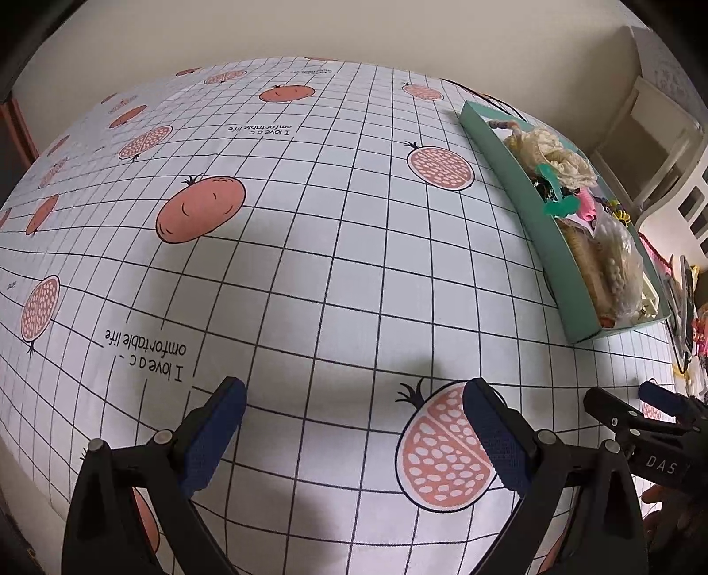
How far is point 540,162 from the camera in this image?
0.177 m

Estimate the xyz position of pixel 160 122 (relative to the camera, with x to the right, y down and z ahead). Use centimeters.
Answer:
(-23.5, -22.3, 21.3)

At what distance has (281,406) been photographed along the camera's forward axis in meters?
0.111

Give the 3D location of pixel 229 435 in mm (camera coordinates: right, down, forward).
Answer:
(-47, 50, 88)

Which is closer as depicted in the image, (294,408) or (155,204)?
(294,408)

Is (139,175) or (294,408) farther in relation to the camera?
(139,175)

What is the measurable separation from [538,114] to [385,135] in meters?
0.497

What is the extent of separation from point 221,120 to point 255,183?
13.4 cm

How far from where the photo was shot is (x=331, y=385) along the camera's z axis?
118 mm

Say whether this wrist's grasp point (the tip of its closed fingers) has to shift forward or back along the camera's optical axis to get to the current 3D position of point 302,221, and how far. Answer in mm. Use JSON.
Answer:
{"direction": "forward", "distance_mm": 26}

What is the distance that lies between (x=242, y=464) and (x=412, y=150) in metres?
0.255

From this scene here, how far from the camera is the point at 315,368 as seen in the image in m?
0.120

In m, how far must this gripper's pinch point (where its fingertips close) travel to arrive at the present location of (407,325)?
0.037

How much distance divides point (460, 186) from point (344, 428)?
194 millimetres

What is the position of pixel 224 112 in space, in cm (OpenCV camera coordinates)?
(-14.2, -21.2, 22.0)

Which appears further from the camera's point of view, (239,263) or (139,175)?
(139,175)

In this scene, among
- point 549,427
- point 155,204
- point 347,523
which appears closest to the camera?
point 347,523

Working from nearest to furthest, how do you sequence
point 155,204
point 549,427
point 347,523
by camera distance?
point 347,523 → point 549,427 → point 155,204

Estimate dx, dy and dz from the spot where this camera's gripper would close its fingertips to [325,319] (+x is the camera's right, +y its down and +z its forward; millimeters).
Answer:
(-13, -28, 1)

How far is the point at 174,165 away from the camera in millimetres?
174

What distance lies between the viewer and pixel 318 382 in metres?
0.118

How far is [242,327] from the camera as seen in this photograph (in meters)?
0.124

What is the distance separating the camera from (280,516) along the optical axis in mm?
88

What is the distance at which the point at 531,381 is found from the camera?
0.129 m

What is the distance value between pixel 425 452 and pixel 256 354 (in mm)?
90

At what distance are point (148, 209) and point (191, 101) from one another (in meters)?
0.228

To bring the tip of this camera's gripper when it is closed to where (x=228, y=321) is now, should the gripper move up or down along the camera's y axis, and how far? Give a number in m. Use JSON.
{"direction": "up", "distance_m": 0.026}
